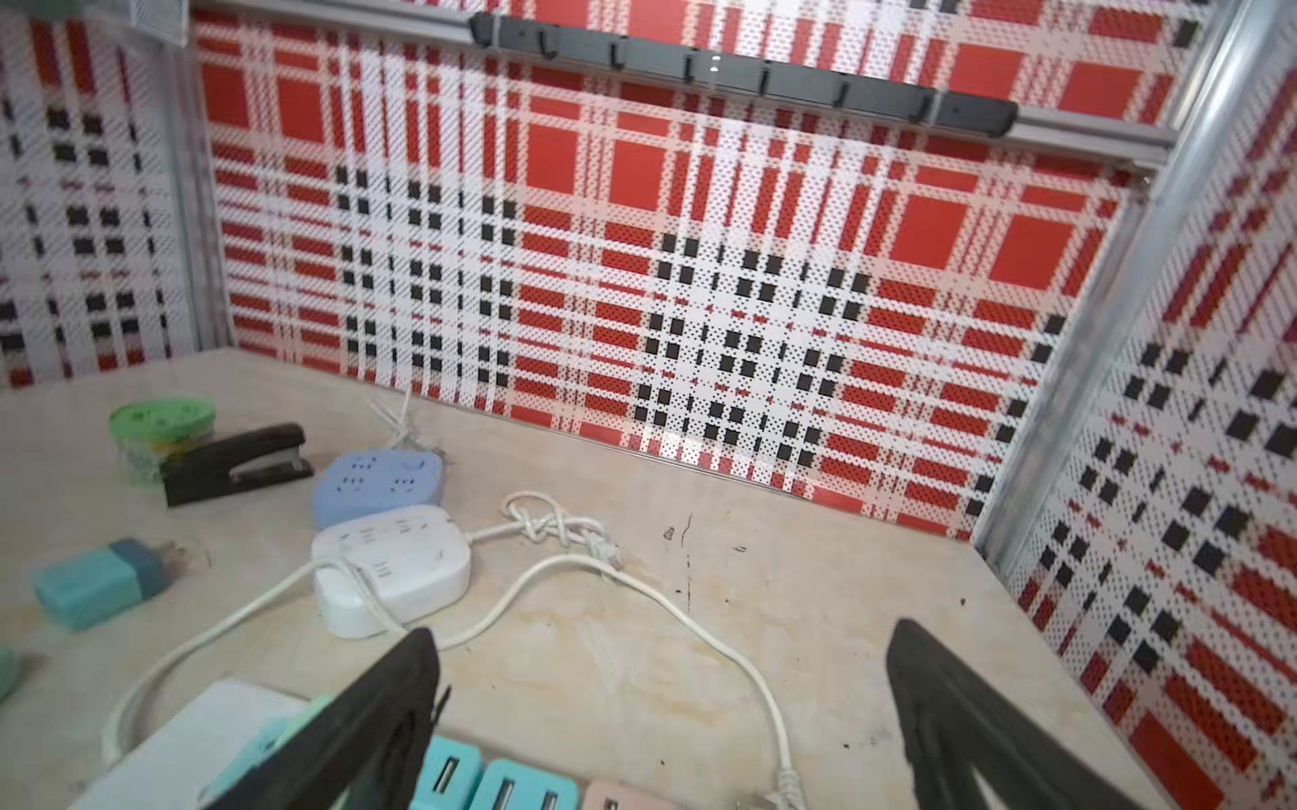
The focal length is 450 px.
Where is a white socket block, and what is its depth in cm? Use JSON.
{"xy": [407, 547], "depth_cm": 35.6}
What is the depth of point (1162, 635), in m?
0.400
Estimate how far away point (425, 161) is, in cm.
62.2
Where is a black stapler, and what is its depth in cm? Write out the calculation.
Location: (254, 460)
Endpoints: (228, 437), (241, 491)
Apparent span = sqrt((241 - 228)^2 + (491 - 437)^2) = 56 px
Real span: about 4.8 cm
Depth = focal length * real span / apparent span = 450 * 4.8 / 56 = 38.6 cm
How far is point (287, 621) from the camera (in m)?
0.313
